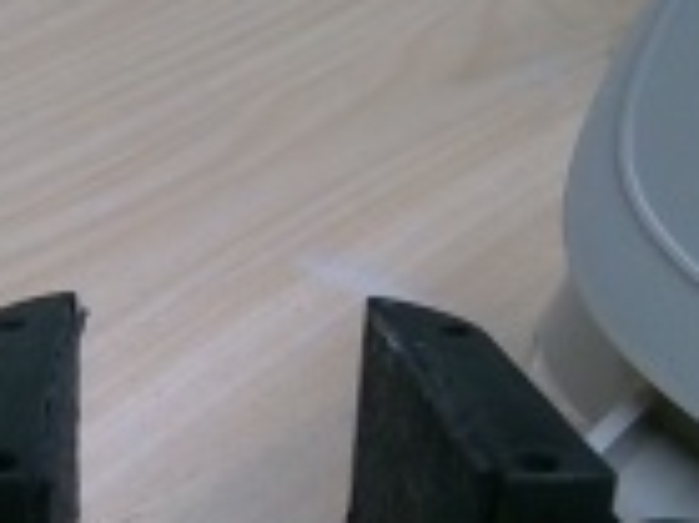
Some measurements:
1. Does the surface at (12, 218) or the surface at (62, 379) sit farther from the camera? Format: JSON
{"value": "surface at (12, 218)"}
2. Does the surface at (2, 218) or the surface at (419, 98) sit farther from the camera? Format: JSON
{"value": "surface at (419, 98)"}
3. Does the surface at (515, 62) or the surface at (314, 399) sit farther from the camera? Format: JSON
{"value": "surface at (515, 62)"}
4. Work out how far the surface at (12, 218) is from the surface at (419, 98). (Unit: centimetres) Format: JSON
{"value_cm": 13.9}
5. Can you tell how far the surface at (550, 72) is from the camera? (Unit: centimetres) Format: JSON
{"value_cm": 38.1}
